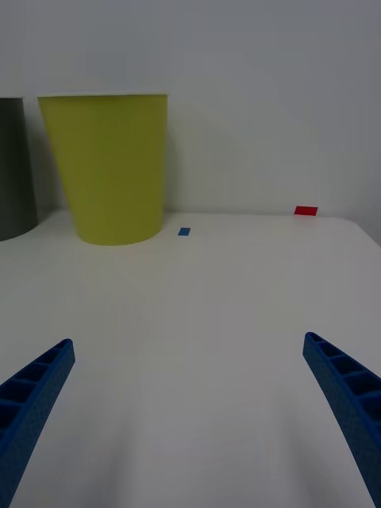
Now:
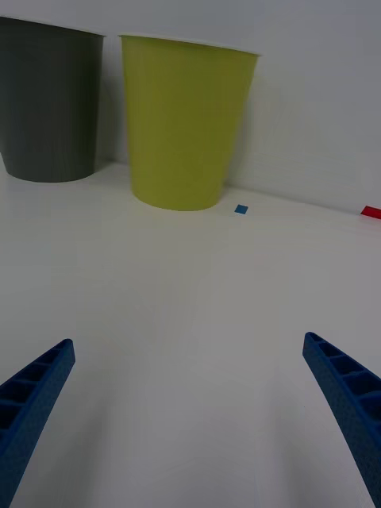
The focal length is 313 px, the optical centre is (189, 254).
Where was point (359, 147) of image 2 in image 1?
[276, 156]
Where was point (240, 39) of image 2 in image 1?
[150, 82]
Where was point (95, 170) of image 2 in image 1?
[39, 221]
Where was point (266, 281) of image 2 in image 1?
[213, 293]
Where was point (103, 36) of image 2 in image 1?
[22, 98]
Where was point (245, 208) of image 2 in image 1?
[188, 229]
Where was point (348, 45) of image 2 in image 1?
[244, 75]
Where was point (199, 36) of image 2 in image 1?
[113, 84]
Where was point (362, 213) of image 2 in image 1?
[295, 213]
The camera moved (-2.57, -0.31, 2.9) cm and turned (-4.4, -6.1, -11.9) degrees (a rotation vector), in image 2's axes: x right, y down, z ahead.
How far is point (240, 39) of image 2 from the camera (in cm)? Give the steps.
In image 1: (150, 82)
Lens distortion: too large to triangulate
Depth by eye ≈ 50.7 cm
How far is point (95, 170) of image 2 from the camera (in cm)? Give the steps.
In image 1: (39, 221)
Lens distortion: small
Without the rotation = (39, 221) rotated by (4.4, 6.1, 11.9) degrees = (88, 172)
Shift in x = 88 - 95 = -7 px, too small to triangulate
Depth by eye ≈ 62.6 cm
